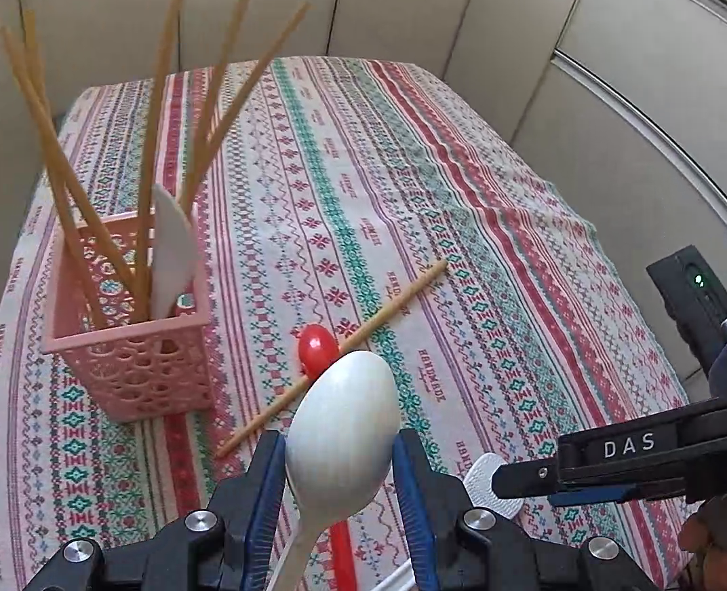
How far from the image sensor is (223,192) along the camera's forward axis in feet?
1.208

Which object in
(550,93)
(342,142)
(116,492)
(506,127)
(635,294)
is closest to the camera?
(116,492)

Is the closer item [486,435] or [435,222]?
[486,435]

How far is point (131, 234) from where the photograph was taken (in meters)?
0.194

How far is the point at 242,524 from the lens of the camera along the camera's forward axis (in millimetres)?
74

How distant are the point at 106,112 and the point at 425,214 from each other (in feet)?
1.379

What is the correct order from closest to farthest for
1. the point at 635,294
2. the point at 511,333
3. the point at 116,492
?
1. the point at 116,492
2. the point at 511,333
3. the point at 635,294

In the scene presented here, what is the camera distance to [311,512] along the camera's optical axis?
0.372 ft

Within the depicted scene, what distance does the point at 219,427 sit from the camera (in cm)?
23.3

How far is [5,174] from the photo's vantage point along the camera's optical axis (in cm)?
60.3

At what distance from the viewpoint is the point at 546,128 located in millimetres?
919

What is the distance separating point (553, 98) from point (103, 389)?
3.465 feet

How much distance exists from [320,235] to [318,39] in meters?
0.921

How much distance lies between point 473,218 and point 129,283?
0.325 meters

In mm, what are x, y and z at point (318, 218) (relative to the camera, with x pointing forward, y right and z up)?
(369, -40, 69)

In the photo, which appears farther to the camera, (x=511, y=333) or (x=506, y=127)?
(x=506, y=127)

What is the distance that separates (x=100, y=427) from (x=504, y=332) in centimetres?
30.8

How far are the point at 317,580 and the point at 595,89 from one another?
0.997 m

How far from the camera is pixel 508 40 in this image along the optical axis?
935 millimetres

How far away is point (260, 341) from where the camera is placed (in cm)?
27.6

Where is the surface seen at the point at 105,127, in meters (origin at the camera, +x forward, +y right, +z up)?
(0.405, -0.305, 0.211)

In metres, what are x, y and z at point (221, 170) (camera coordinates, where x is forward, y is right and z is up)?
(0.388, -0.139, 0.127)

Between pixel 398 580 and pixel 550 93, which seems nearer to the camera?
pixel 398 580
